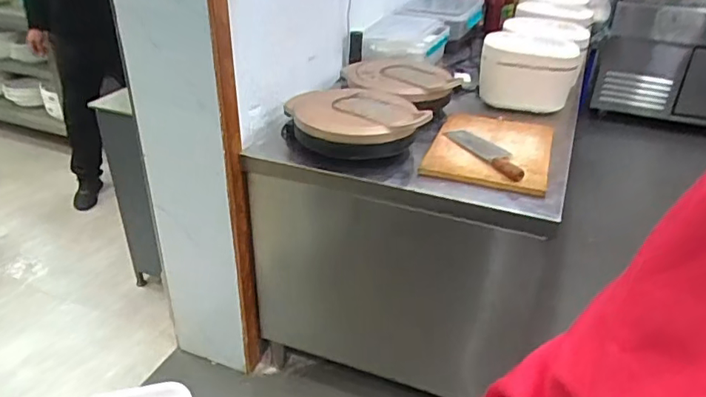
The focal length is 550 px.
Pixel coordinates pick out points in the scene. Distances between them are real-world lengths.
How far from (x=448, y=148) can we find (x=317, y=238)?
1.399 feet

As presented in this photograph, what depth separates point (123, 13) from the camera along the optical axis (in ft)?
4.186

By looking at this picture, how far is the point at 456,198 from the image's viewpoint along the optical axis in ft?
4.226

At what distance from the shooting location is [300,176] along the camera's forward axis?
1.411m

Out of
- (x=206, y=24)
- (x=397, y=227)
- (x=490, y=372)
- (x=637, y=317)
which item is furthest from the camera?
(x=490, y=372)

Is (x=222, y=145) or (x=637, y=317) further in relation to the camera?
(x=222, y=145)

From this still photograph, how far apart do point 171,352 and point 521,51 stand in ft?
5.292

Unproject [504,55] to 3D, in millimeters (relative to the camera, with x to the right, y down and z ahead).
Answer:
(504, -474, 1823)

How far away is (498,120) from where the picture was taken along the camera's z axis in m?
1.748

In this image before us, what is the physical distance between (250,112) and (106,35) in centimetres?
104.0

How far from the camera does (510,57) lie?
5.963ft

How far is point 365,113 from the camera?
143.0 centimetres

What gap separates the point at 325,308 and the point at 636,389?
4.531ft

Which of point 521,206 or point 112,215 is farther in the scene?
point 112,215

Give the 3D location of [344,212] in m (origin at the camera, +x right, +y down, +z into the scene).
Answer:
(-0.022, 0.037, 1.401)

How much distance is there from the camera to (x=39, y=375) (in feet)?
6.198

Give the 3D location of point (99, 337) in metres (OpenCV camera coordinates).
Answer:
(-0.911, 0.499, 1.969)

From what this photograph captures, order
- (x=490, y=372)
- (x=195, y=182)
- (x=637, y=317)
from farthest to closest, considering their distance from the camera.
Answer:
1. (x=490, y=372)
2. (x=195, y=182)
3. (x=637, y=317)

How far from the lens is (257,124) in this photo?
1536mm

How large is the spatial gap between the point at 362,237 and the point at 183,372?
0.944m

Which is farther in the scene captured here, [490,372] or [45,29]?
[45,29]

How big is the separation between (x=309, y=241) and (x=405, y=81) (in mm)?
646

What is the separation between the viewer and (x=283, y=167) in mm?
1408
